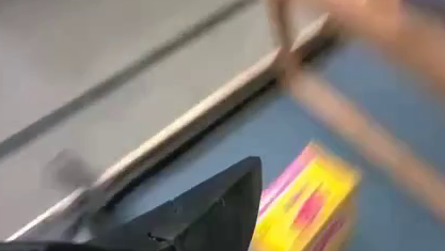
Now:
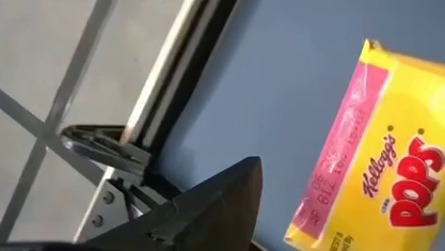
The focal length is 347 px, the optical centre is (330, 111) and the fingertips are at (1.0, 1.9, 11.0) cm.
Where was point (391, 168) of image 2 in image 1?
[302, 199]
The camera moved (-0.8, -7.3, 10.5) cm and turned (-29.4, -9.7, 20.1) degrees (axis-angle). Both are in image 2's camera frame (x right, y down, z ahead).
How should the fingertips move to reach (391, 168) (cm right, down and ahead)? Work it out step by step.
In image 1: (302, 199)
Lens distortion: small
With the camera's turn undone = (302, 199) rotated by (29.4, 9.7, -20.1) degrees = (361, 14)
Shift in y = 14 - 168 = -154 px
Pixels from centre = 14 - 111 = -97 px
Depth = (focal length * move down - pixels from centre * move ahead) / shift = (347 * (-7.3) - (-97) * 10.5) / (-154) = (-2533.1 - (-1018.5)) / (-154) = -1514.6 / (-154) = 9.8 cm
Right of the camera = (x - centre x) * depth / focal length = (391 - 330) * 9.8 / 347 = 1.7 cm
Down from the camera = (y - centre y) * depth / focal length = (168 - 111) * 9.8 / 347 = 1.6 cm
Offset = (right, down, depth) - fingertips = (1.7, 1.6, 9.8) - (1.0, 1.9, 11.0) = (0.7, -0.3, -1.2) cm
Between the fingers? yes
